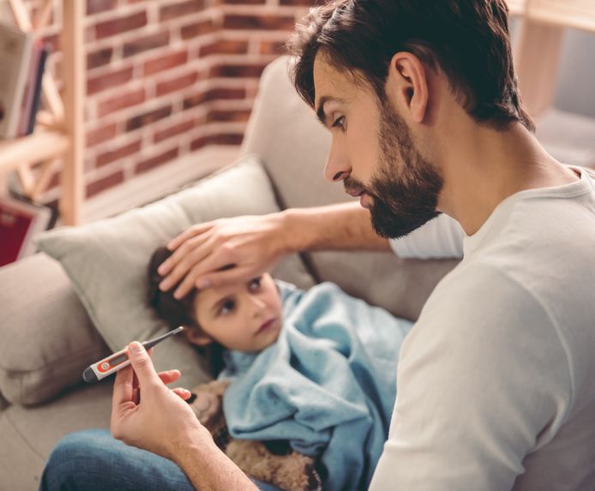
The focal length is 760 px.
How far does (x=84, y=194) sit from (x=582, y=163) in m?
1.75

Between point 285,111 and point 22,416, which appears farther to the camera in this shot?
point 285,111

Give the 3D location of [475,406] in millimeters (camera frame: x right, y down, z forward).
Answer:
(194, 176, 832)

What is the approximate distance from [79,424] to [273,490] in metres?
0.42

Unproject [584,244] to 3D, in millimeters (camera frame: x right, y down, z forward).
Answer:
(337, -1, 896)

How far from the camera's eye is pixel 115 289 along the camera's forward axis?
1.44 meters

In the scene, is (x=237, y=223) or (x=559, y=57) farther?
(x=559, y=57)

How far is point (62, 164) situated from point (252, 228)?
1.05 metres

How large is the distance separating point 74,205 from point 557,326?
180 cm

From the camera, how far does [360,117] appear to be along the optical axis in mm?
1038

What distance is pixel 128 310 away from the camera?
1.44 m

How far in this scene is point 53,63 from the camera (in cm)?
254

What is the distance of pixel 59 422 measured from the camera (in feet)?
4.66

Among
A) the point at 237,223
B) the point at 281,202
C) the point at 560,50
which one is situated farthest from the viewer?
the point at 560,50

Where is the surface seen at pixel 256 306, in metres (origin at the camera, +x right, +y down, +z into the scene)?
(-0.08, 0.12, 1.44)

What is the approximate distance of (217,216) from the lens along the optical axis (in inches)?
63.9

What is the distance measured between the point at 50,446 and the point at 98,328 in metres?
0.23

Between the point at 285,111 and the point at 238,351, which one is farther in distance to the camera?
the point at 285,111

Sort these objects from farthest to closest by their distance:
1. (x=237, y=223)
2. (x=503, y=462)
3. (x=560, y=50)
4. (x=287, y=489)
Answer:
(x=560, y=50), (x=237, y=223), (x=287, y=489), (x=503, y=462)

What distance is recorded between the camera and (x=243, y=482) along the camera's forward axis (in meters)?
1.03

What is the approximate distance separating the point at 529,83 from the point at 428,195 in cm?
170

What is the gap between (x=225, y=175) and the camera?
1714 millimetres

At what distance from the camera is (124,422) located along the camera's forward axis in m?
1.09
